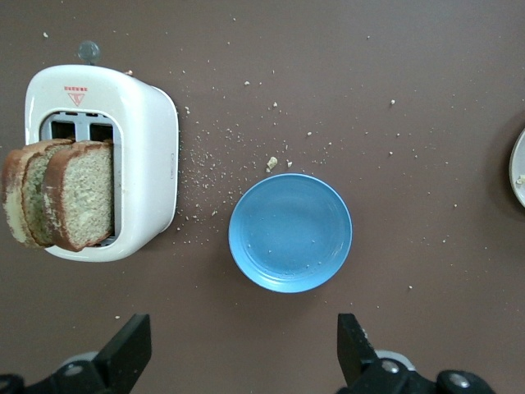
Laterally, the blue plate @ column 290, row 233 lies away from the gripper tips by 5.2 cm to the right.
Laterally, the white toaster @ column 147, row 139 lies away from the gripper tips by 12.5 cm to the left.
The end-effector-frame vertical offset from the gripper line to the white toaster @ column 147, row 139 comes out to 11.5 cm up.
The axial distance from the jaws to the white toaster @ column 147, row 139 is 21.0 cm.
